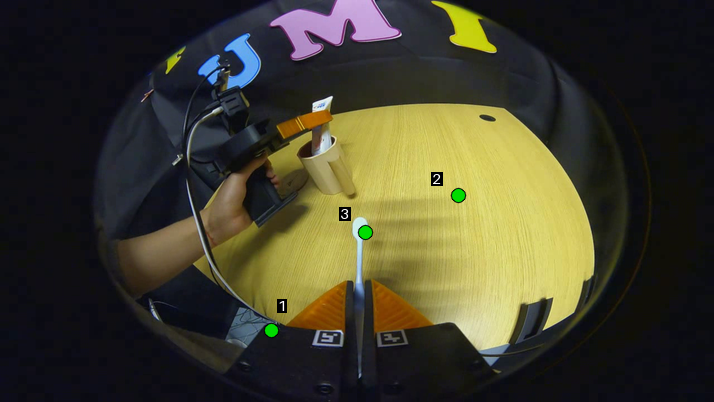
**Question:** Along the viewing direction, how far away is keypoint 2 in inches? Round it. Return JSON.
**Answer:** {"answer_in": 10}

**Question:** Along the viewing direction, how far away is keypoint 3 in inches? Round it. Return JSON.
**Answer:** {"answer_in": 6}

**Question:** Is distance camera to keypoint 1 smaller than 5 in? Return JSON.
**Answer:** {"answer": true}

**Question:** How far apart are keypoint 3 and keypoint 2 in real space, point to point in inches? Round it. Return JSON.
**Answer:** {"answer_in": 8}

